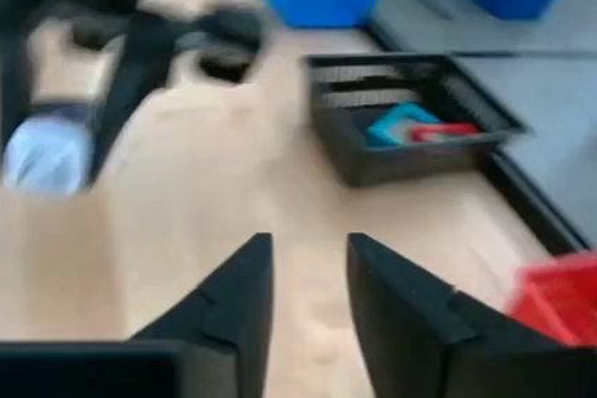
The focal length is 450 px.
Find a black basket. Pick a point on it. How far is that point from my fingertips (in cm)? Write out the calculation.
Where the fingertips would meet: pixel (309, 252), depth: about 10.9 cm
Black basket: pixel (366, 82), depth: about 38.6 cm
Ahead = object depth - fingertip depth = 38.6 - 10.9 = 27.7 cm
Right of the fingertips: about 7.6 cm
Down from the fingertips: about -9.7 cm
Distance = sqrt(ahead^2 + right^2 + down^2) = sqrt(27.7^2 + 7.6^2 + (-9.7)^2) = 30.3 cm
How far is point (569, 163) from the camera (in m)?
1.86
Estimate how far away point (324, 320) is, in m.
0.26
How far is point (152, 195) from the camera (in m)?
0.30
